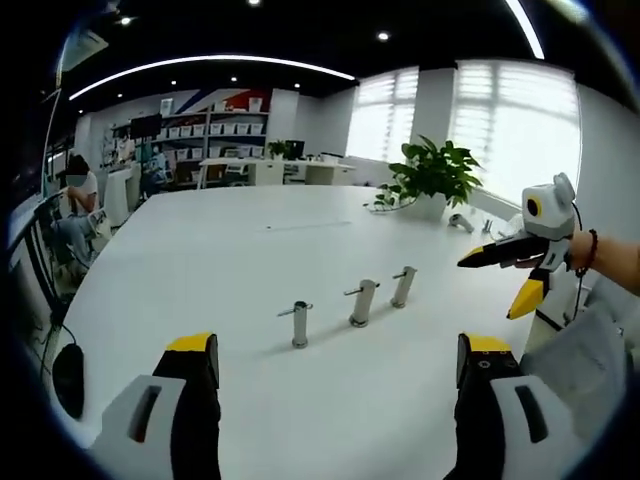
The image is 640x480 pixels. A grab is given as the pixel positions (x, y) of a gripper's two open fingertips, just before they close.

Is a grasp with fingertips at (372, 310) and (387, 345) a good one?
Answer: No

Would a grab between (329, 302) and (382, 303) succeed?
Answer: Yes

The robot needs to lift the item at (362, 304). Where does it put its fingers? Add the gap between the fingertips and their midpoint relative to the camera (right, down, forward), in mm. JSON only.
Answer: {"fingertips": [[340, 293], [383, 314]], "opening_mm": 63, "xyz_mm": [35, 77, 260]}

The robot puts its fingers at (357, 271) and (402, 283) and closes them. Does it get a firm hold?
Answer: No

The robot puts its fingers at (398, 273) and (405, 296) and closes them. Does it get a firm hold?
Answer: Yes

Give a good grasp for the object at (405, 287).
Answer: [[379, 279], [423, 290]]

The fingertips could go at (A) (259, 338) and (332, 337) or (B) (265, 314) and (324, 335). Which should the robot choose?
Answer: B

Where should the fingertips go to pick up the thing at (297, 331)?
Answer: [[292, 335], [311, 317]]

